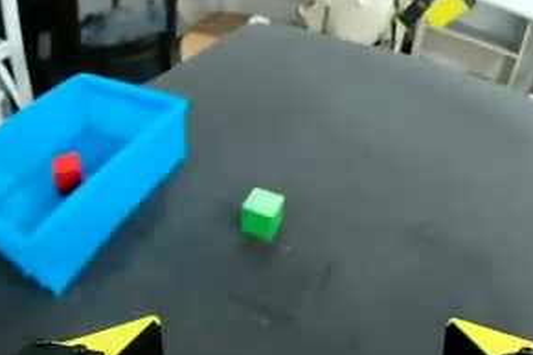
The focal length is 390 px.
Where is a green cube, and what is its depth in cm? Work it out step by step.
Pixel: (263, 205)
Endpoints: (254, 237), (269, 191)
Size in the image = sqrt((269 - 254)^2 + (237 - 191)^2) = 48 px
Actual size: about 4.3 cm
Depth = focal length * actual size / size in the image = 390 * 4.3 / 48 = 34.9 cm
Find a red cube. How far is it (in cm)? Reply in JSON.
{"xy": [68, 164], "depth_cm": 33.9}
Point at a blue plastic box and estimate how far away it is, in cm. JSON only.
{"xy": [125, 131], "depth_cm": 42.5}
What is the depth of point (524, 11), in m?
2.13
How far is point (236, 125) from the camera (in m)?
0.49
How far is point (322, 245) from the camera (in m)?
0.35
